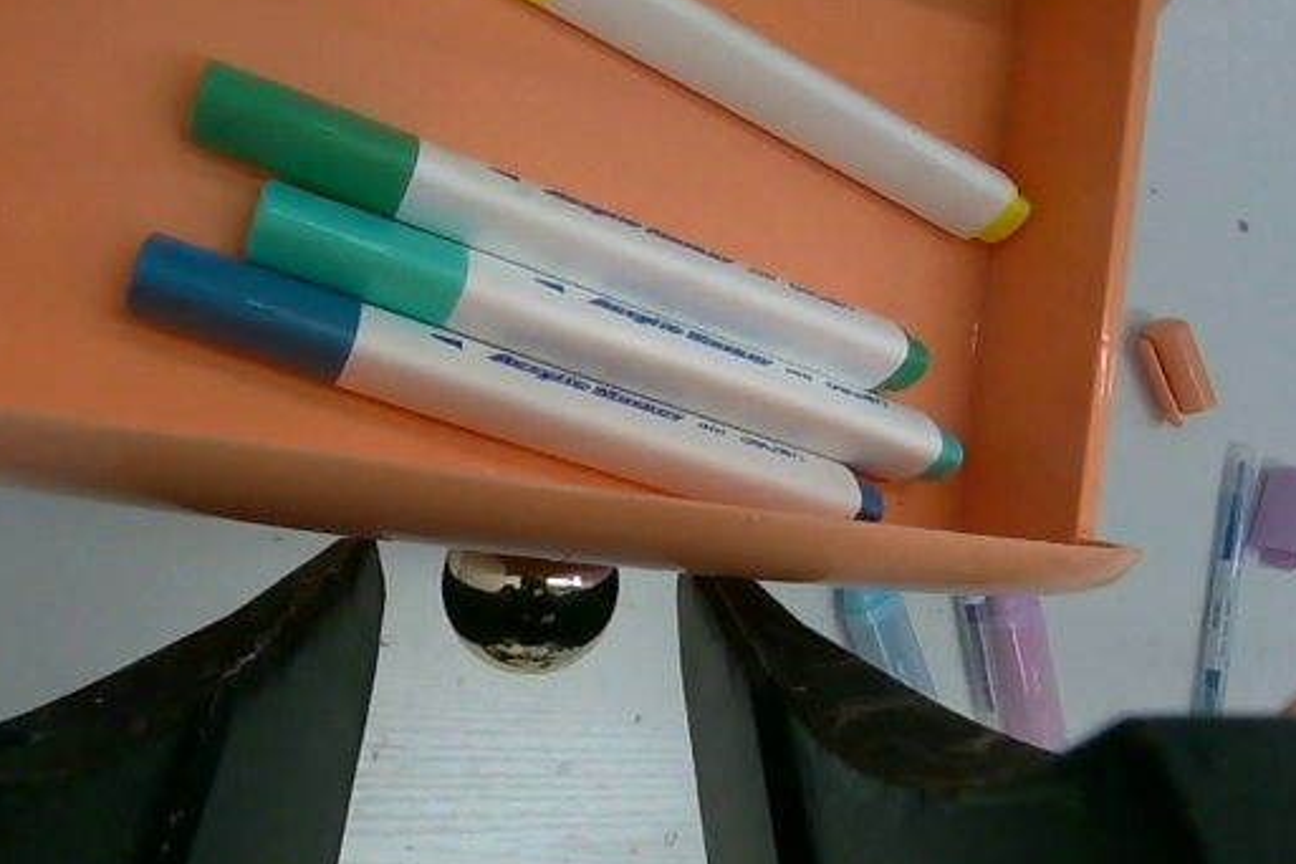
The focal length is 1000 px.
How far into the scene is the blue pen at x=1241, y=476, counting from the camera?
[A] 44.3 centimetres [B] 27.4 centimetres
A
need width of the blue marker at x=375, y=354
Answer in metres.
0.013 metres.
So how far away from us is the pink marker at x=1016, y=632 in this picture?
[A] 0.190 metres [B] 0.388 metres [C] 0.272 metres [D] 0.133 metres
B
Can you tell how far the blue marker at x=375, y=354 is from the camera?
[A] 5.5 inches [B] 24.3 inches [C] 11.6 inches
A
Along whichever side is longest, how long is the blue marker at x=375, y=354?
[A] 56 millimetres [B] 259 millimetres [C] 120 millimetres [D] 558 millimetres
C
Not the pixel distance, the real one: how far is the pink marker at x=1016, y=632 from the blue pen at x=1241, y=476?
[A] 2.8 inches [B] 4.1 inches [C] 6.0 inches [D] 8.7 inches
C
